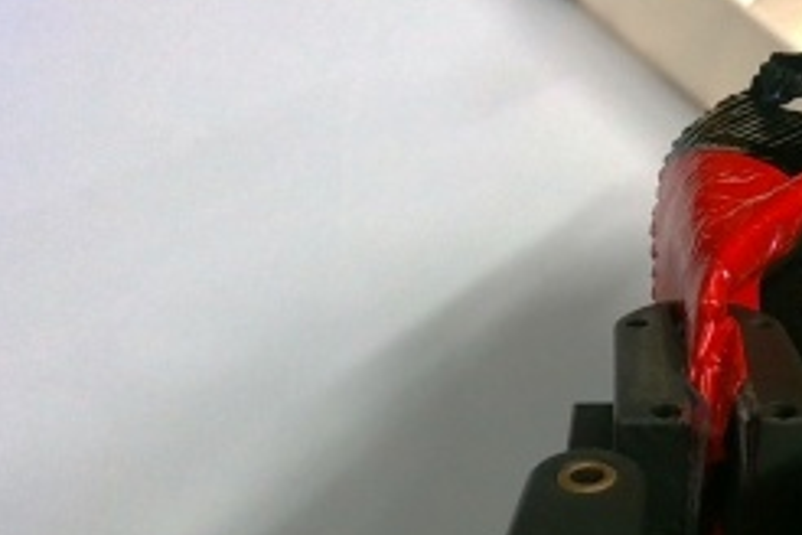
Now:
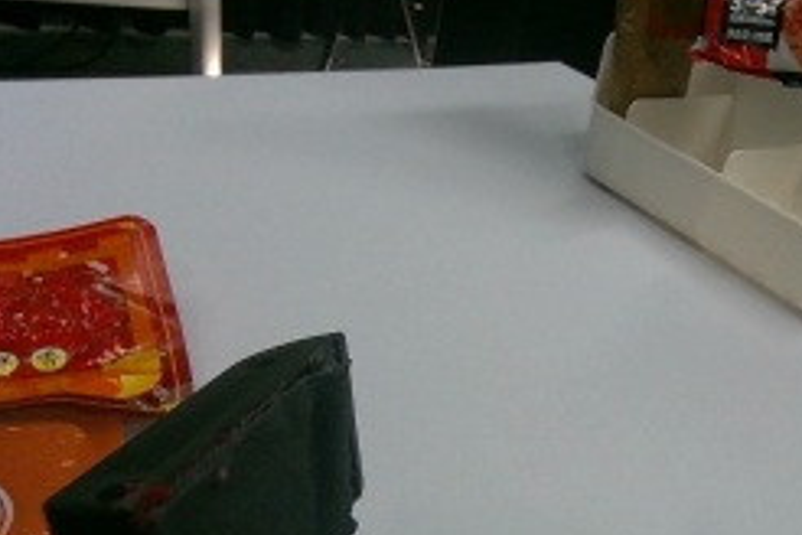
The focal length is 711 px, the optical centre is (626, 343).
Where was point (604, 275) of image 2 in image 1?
[542, 199]
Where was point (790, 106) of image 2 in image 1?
out of view
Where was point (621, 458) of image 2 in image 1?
out of view
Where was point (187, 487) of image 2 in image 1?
on the gripper
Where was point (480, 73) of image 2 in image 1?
out of view
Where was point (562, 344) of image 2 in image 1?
[446, 381]
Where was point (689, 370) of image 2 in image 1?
hidden
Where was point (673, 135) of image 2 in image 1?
out of view
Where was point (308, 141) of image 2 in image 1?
out of view
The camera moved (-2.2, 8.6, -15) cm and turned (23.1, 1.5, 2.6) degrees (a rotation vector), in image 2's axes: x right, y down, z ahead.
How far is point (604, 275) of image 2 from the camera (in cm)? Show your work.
Same point in image 1: (542, 199)
Lens distortion: small
Corrected for the turn = (542, 199) rotated by (-23.1, -1.5, -2.6) degrees = (523, 494)
Disparity in y = 494 - 275 = 219 px
Pixels from centre = 494 - 343 = 151 px
Depth = (focal length × move down - pixels from centre × move ahead) / disparity = (711 × 8.6 - 151 × (-15)) / 219 = (6114.6 - (-2265)) / 219 = 8379.6 / 219 = 38.3 cm
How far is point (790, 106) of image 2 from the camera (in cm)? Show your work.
Same point in image 1: out of view, so can't triangulate
Estimated depth ≈ 50.7 cm
